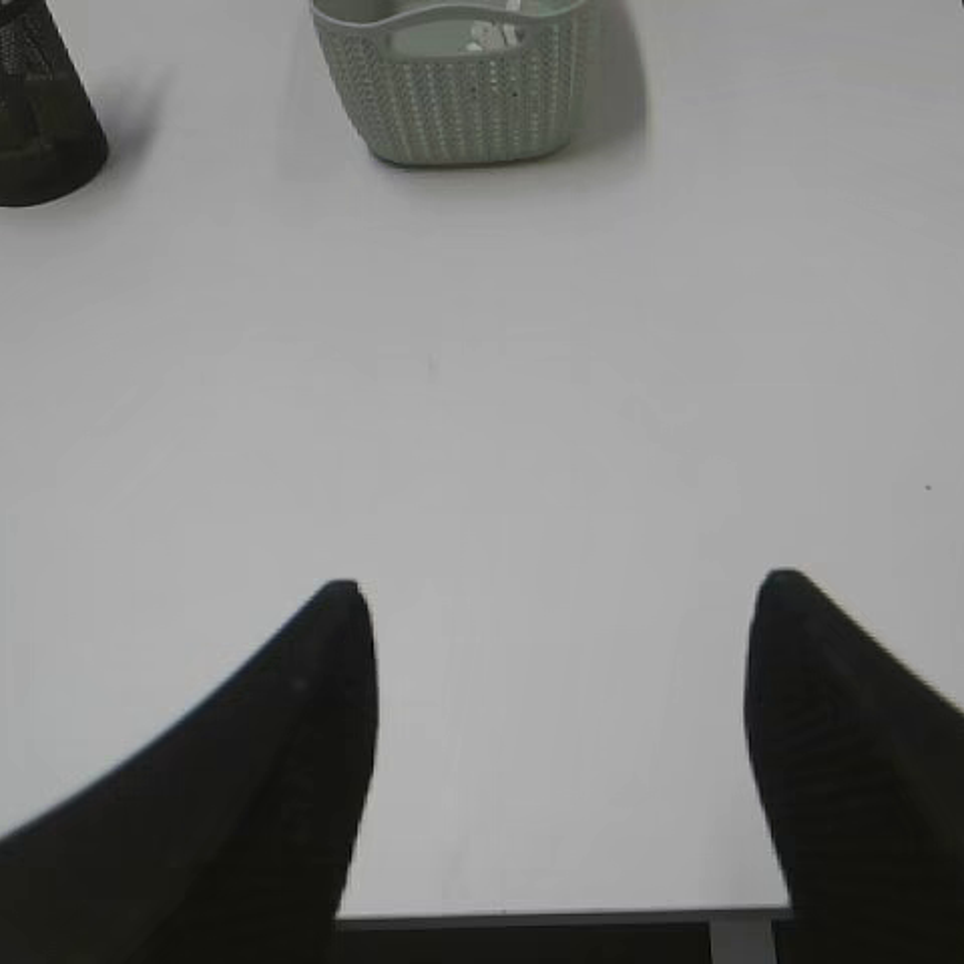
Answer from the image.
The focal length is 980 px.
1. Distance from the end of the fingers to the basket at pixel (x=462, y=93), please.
Around 42.7cm, I'd say.
